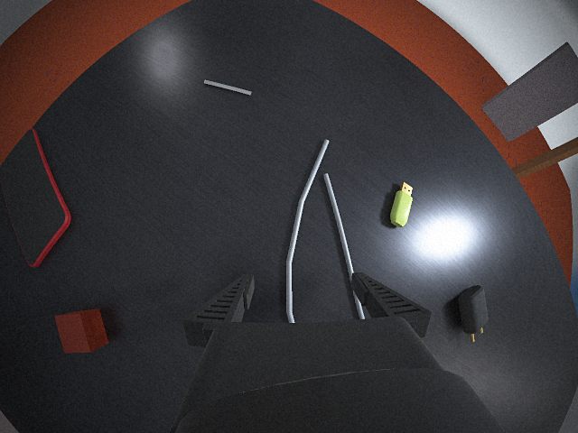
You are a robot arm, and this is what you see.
> the depth at the block near 81,331?
A) 5.1 cm B) 7.6 cm C) 11.2 cm
C
> Which is farther out, pixel 416,121 or the phone near 32,198?
A) the phone near 32,198 B) pixel 416,121
B
> How do pixel 80,246 and the plug near 401,206 compare, which is closer to the camera?
A) the plug near 401,206 B) pixel 80,246
B
